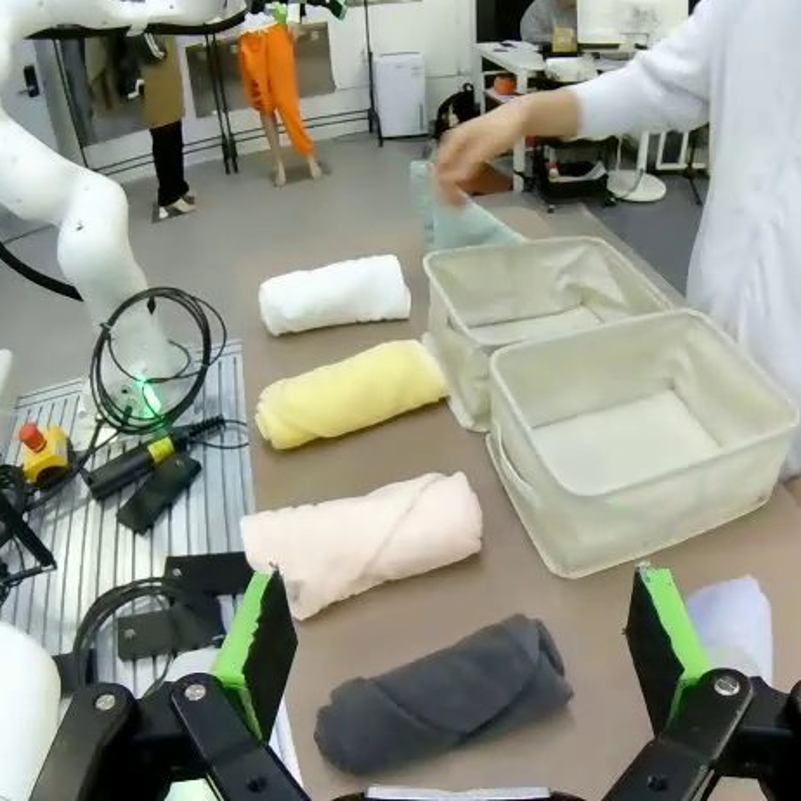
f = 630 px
A scanner reads this picture one horizontal line at a time, beginning with the top line. Which of the dark grey roll @ 491,683 or the yellow roll @ 390,380 does it reach first?
Answer:
The yellow roll.
Were the dark grey roll @ 491,683 swapped with the white roll @ 352,290, would the dark grey roll @ 491,683 move toward the left side of the frame?
Answer:
Yes.
If the white roll @ 352,290 were perfectly sharp in this shot, would any blur on the dark grey roll @ 491,683 come from it being behind the focus or in front of the focus?
Answer:
In front of the focus.
After rotating the image 180 degrees, would the dark grey roll @ 491,683 be shown lower than the yellow roll @ 390,380?
Answer:
No.
Suppose the robot spins its wrist half a turn around the camera's viewing axis. Would the dark grey roll @ 491,683 then appear right or left of the white roll @ 352,290?
Answer:
Left.
